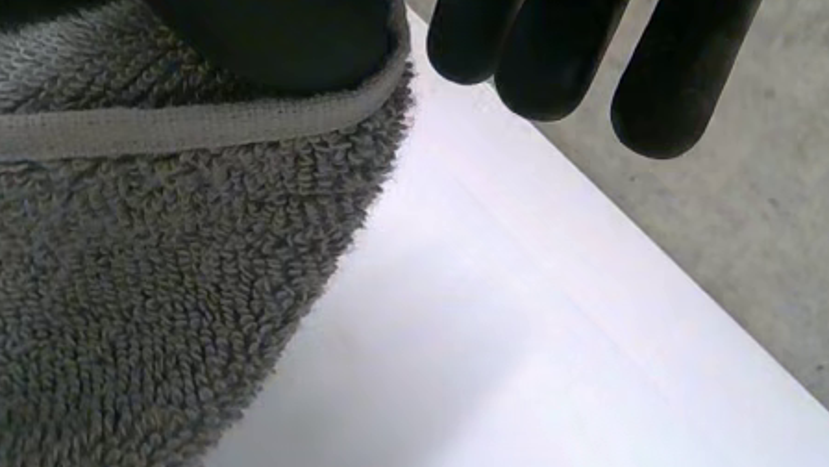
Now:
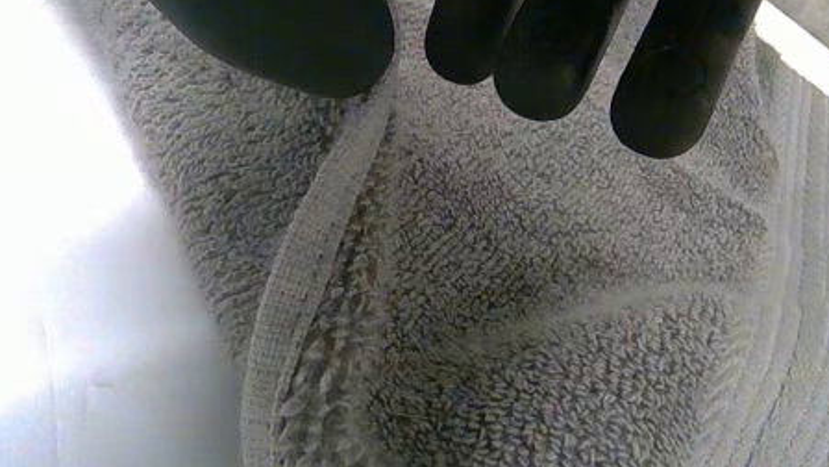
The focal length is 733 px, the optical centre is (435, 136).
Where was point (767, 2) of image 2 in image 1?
hidden
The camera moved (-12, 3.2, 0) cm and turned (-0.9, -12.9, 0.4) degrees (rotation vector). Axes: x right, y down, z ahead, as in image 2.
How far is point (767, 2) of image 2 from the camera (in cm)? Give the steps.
In image 1: hidden, so can't triangulate
Estimated depth: about 61.3 cm
